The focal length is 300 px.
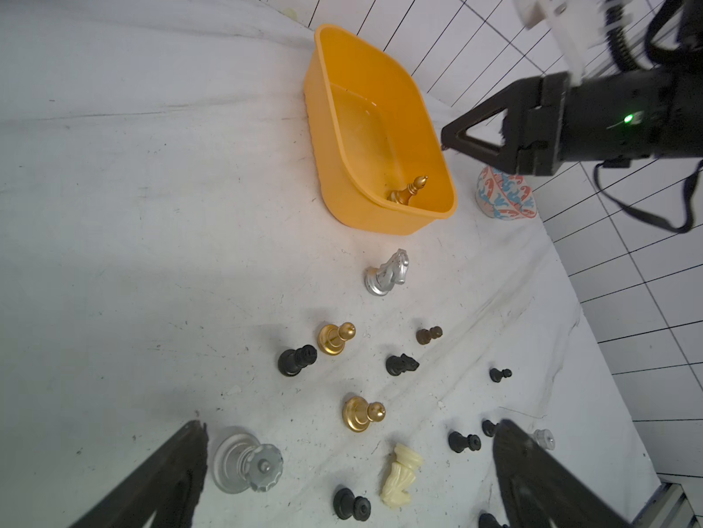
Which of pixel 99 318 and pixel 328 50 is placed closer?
pixel 99 318

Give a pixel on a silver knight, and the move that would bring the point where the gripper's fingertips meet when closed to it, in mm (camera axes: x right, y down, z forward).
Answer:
[387, 272], offset (39, -43, 199)

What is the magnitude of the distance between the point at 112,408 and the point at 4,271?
95 millimetres

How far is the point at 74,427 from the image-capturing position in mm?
155

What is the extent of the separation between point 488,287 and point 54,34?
20.58 inches

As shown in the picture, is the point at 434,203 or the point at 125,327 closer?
the point at 125,327

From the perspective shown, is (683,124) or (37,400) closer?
(37,400)

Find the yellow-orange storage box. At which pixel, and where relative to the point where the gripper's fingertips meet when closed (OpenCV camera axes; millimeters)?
(363, 215), offset (15, -96, 205)

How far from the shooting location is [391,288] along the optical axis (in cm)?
30.1

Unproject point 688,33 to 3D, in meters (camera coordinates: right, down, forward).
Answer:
(0.208, -0.134, 0.190)

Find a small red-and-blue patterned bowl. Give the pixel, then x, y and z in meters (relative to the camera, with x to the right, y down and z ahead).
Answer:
[504, 197], at (0.233, -0.095, 0.462)

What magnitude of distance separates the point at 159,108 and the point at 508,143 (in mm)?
300

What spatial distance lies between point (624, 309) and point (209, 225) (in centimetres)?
75.6

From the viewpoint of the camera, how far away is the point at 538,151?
23.5 cm

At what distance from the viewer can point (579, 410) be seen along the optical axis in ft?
1.467

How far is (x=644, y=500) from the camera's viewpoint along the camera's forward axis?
0.452 metres

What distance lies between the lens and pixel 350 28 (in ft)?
1.569

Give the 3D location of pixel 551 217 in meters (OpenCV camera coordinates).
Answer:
(0.469, -0.103, 0.712)

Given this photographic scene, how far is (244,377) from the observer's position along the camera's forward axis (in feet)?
0.694

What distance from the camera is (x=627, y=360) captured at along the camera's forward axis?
23.40 inches
